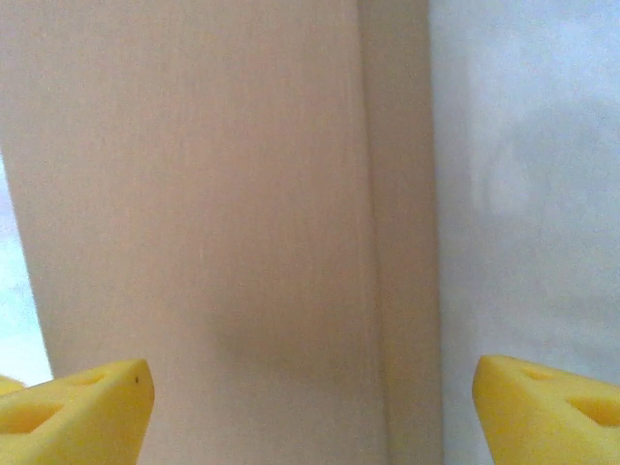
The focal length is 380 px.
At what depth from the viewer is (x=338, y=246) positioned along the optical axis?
0.080m

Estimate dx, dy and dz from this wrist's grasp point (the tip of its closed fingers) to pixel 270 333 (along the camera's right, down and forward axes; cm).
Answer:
(-1.0, -1.1, 0.0)

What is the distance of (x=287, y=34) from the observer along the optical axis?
0.248 ft

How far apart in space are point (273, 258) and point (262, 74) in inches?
1.58

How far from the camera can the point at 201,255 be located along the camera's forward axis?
0.099 meters

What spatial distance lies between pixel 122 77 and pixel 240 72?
4.0 centimetres

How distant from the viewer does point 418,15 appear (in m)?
0.103

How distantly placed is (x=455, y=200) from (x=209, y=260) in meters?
0.074

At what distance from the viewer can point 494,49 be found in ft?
0.336

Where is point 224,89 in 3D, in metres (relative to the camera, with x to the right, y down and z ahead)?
(-0.018, -0.032, 0.085)

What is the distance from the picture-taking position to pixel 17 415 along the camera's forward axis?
7.1cm

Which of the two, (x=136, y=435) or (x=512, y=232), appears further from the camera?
(x=512, y=232)

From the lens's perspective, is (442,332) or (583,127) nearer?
(583,127)

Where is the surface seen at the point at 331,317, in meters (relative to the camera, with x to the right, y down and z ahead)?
(0.006, 0.018, 0.084)

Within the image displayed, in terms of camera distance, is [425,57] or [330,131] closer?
[330,131]

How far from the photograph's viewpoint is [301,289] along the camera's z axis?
0.282 feet

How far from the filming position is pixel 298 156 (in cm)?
8.0

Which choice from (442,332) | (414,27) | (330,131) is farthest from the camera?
(442,332)

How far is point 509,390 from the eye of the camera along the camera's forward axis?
0.257 feet

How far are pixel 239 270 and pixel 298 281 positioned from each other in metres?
0.017

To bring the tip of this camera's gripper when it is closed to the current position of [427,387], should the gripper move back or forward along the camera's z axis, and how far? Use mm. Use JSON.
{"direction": "forward", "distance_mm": 21}

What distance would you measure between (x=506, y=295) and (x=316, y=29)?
0.296 feet

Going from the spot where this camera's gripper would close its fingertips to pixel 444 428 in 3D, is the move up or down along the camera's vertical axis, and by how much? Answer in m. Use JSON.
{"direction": "down", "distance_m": 0.032}

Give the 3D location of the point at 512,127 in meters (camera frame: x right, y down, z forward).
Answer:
(0.057, -0.029, 0.103)

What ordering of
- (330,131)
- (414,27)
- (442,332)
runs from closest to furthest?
(330,131) → (414,27) → (442,332)

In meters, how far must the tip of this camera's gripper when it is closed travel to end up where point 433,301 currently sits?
0.047

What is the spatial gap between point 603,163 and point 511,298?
0.043m
